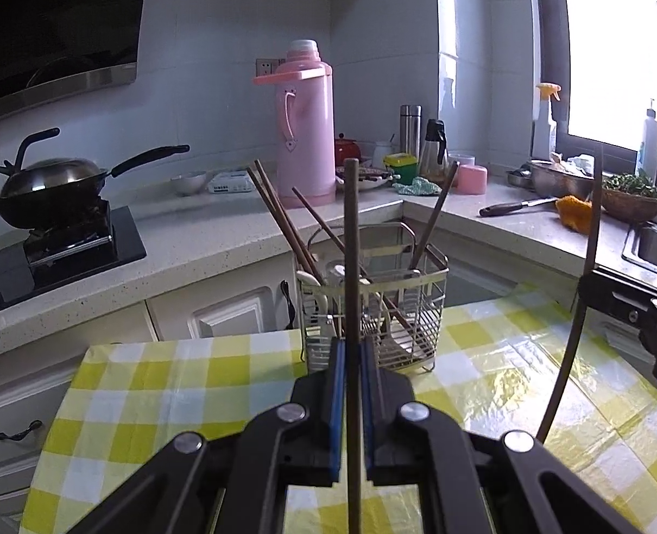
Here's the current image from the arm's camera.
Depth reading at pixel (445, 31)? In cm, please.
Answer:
76.6
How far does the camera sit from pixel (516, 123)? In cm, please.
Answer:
97.0
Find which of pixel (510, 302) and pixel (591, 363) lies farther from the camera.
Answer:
pixel (510, 302)
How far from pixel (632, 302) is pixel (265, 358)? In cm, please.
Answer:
41.1
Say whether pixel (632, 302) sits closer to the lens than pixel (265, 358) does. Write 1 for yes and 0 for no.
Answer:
1
